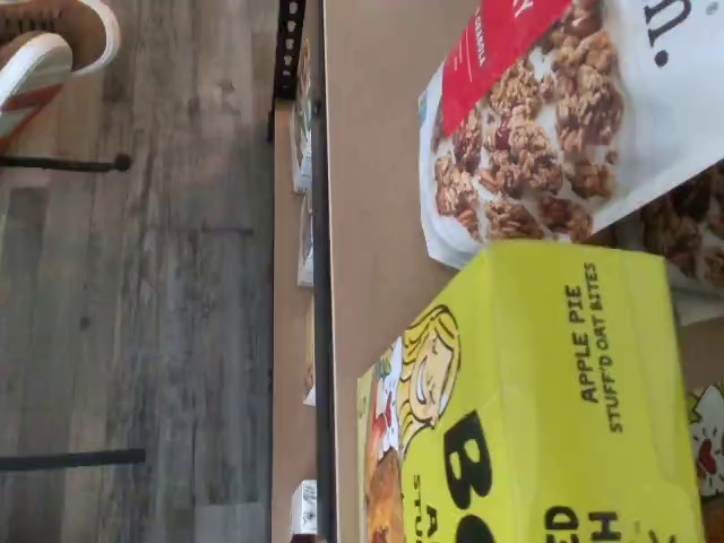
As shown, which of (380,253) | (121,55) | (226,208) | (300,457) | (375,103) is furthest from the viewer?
(121,55)

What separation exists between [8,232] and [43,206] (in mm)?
66

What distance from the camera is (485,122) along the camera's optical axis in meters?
0.28

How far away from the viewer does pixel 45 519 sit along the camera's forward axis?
0.92 meters

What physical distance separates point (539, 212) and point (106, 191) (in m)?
0.99

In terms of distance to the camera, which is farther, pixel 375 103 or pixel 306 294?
pixel 306 294

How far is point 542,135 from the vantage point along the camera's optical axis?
0.25 m

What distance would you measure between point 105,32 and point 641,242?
0.88 metres

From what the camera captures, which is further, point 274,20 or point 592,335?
point 274,20

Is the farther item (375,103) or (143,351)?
(143,351)

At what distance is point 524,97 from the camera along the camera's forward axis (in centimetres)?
25.3

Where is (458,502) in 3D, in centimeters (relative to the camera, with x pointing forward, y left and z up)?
(16.7, -2.1, -5.3)

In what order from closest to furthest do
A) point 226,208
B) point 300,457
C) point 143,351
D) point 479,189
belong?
1. point 479,189
2. point 300,457
3. point 143,351
4. point 226,208

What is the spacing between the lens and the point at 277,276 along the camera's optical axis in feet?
3.39

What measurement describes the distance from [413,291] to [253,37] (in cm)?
109.9

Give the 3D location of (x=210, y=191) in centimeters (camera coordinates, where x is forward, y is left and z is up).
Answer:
(115.1, 27.1, 15.5)

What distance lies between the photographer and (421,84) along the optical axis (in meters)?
0.37

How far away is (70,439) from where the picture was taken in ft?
3.16

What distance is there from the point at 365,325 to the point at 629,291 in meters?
0.17

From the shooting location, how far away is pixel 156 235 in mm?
1103

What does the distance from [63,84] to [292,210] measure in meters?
0.38

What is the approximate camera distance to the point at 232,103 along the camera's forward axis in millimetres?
1227

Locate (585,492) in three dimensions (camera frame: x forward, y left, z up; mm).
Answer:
(144, -45, -44)
